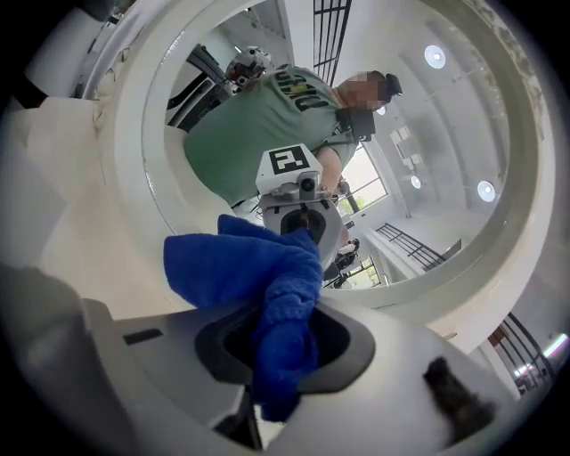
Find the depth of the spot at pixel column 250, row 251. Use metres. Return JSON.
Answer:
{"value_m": 0.098}
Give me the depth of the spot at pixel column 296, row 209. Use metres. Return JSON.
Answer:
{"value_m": 0.169}
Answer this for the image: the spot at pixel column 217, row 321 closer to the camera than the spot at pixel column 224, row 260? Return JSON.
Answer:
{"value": true}
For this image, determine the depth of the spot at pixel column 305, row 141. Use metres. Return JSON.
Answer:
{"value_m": 0.482}
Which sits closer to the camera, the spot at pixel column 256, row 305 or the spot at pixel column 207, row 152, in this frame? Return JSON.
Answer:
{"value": "spot at pixel column 256, row 305"}
